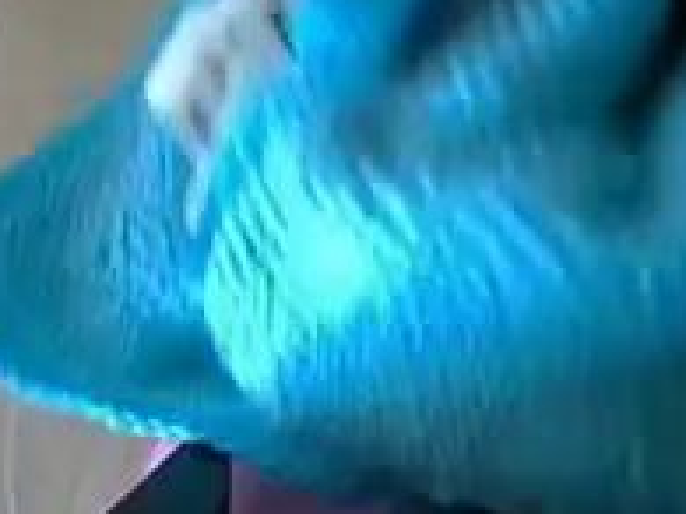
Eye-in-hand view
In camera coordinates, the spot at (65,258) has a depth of 9.9 centimetres.
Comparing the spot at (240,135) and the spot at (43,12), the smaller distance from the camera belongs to the spot at (240,135).
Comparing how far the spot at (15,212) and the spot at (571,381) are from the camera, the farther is the spot at (15,212).
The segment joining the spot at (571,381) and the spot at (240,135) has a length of 3.1 centimetres.
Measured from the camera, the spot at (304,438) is 8.6 centimetres away.
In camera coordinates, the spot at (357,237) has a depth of 8.0 centimetres.
